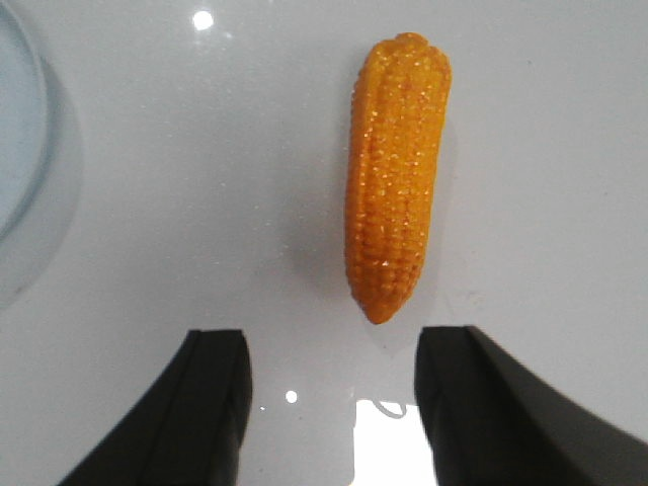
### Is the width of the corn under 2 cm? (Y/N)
N.

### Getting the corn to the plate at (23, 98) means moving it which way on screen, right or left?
left

